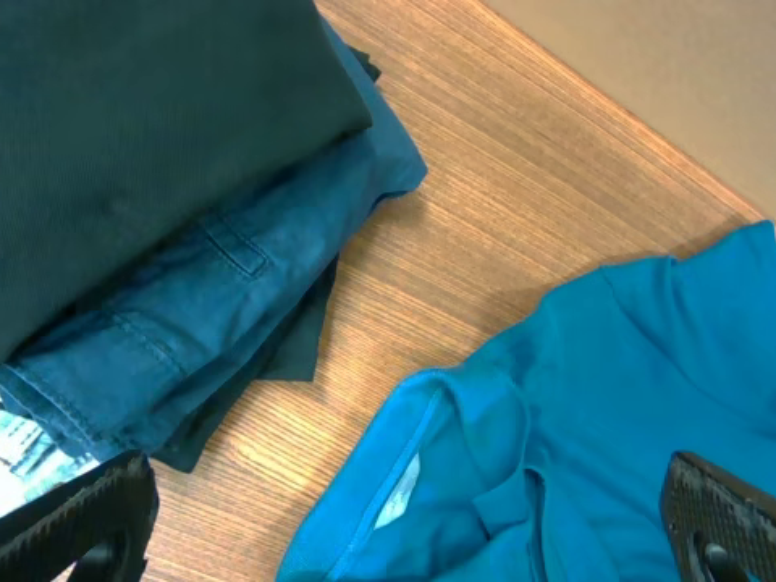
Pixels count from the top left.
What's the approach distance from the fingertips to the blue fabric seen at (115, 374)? Approximately 9.5 cm.
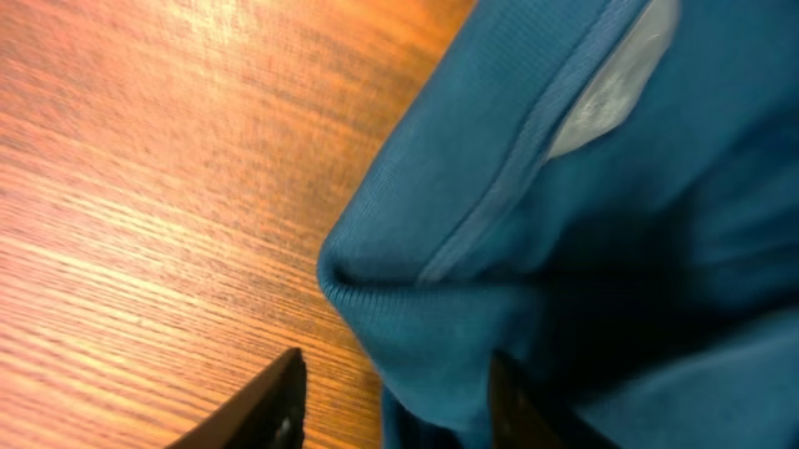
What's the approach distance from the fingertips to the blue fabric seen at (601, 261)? Approximately 3.1 cm.
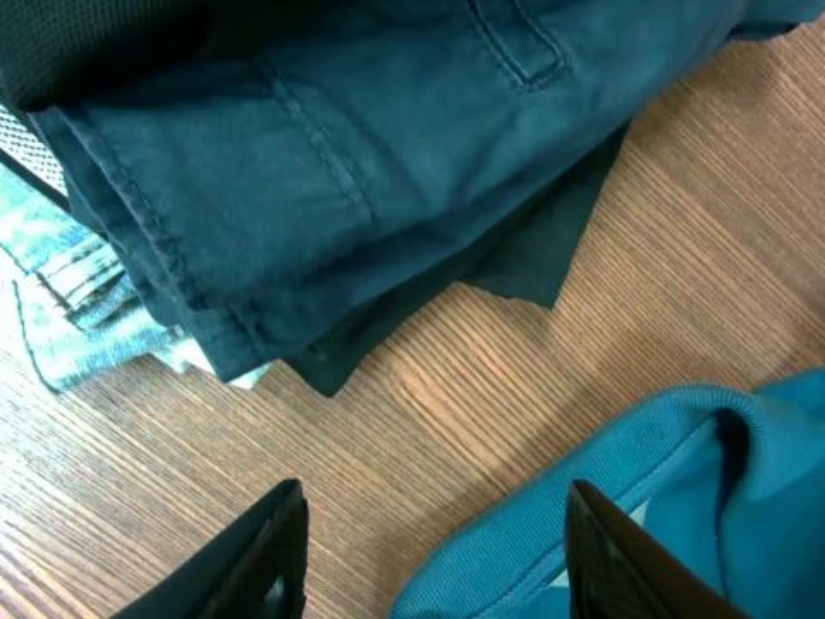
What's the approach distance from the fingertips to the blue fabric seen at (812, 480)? Approximately 8.3 cm.
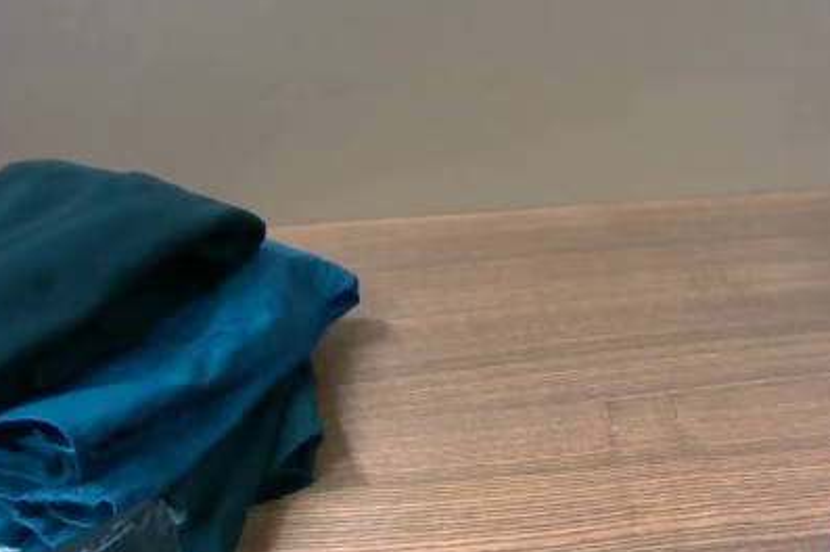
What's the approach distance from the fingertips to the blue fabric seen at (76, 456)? Approximately 11.4 cm.
